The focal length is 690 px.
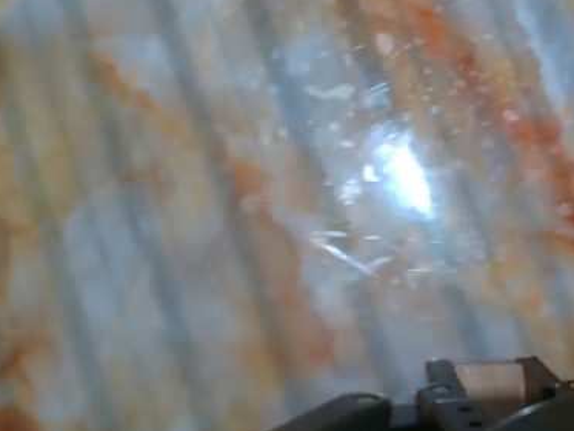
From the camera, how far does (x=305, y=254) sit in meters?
0.343

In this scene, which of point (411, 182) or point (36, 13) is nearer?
point (411, 182)

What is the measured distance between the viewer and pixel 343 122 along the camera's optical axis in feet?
1.140

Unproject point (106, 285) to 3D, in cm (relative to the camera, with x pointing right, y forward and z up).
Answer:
(-8.8, 35.8, -3.5)

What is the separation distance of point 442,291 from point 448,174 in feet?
0.189

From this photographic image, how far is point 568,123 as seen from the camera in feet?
1.084

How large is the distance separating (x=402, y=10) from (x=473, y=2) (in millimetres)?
36

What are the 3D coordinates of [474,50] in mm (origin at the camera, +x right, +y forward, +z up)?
(94, 342, 83)

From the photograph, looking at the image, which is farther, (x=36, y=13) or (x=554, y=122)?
(x=36, y=13)

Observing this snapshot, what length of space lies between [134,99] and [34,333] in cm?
12.6

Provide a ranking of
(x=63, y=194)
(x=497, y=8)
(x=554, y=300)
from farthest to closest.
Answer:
(x=63, y=194) > (x=497, y=8) > (x=554, y=300)

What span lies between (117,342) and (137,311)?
1.8 centimetres

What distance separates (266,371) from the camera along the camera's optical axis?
34.0 cm

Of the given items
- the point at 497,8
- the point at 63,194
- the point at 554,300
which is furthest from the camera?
the point at 63,194

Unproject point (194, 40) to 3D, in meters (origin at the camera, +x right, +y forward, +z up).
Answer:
(-0.047, 0.364, 0.089)

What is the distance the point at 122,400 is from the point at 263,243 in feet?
0.334

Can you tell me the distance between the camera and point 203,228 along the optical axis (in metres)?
0.353

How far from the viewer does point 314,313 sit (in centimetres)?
34.0

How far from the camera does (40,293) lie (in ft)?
1.189

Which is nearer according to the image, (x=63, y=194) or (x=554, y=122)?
(x=554, y=122)

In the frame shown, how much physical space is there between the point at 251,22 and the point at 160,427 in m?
0.206

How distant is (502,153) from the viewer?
334 millimetres

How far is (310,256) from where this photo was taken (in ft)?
1.125
